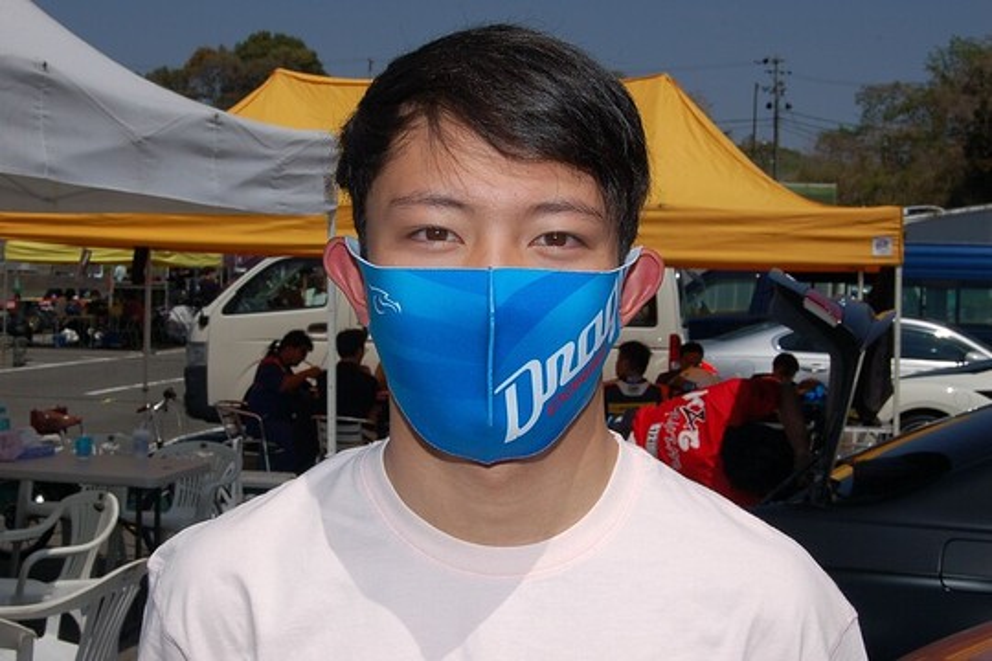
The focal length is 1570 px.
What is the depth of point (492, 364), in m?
0.820
